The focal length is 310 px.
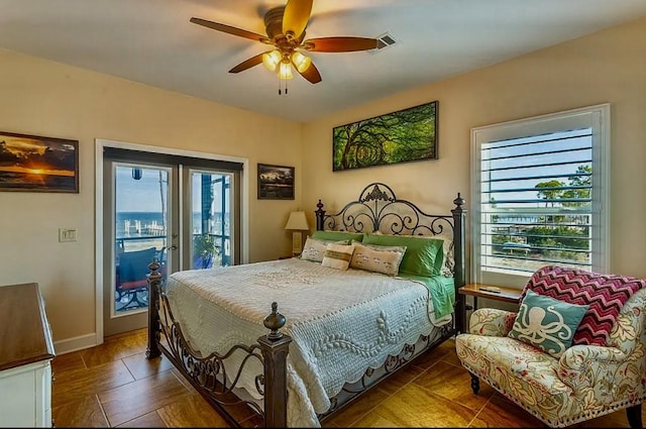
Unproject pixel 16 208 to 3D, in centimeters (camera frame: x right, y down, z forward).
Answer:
(-267, -5, 266)

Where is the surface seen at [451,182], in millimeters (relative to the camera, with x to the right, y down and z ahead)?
(1346, -338, 3195)

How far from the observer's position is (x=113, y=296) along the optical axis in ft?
10.8

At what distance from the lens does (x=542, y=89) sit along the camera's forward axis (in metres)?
2.62

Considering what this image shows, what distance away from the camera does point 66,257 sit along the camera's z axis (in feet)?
9.51

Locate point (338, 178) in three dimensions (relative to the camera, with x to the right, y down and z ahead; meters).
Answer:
(0.22, -0.51, 4.32)

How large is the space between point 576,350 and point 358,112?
3324mm

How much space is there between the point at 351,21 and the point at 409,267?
211cm

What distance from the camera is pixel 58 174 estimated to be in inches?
112

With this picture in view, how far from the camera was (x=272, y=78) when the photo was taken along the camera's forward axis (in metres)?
3.17

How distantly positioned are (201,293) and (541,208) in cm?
284

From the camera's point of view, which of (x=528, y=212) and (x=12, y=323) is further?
(x=528, y=212)

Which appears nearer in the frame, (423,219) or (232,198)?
(423,219)

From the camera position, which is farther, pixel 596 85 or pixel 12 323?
pixel 596 85

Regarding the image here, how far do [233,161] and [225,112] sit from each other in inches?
24.6

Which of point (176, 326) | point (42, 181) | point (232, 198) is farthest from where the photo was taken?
point (232, 198)

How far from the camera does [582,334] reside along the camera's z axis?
1.83 meters

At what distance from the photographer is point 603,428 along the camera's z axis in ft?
5.97

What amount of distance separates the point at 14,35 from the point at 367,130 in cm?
338

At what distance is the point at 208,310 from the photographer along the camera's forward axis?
6.87 feet

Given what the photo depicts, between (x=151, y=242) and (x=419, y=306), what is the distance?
3.01 m

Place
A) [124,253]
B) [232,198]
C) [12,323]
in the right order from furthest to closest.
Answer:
[232,198] → [124,253] → [12,323]

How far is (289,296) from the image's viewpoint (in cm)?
212
